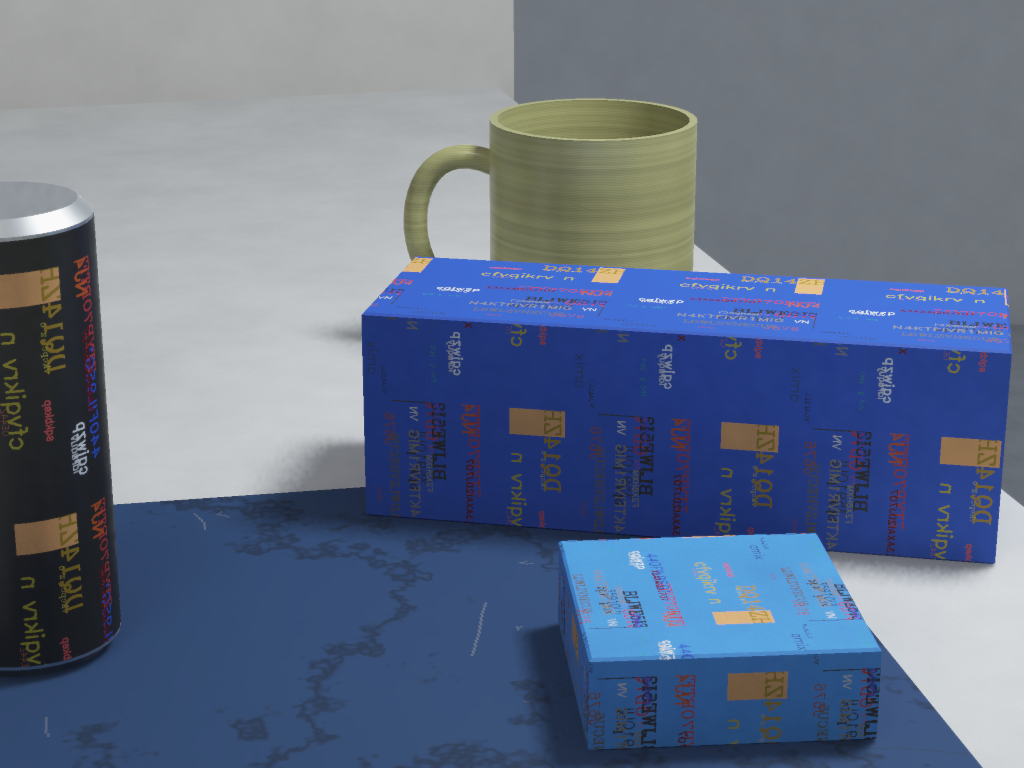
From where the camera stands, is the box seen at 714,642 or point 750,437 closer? box seen at 714,642
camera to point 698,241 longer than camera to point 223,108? yes
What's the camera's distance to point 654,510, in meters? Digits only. 0.694
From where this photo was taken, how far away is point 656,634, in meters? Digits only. 0.566
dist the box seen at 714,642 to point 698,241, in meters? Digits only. 2.938
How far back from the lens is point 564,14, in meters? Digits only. 3.393
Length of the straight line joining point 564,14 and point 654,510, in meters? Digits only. 2.773
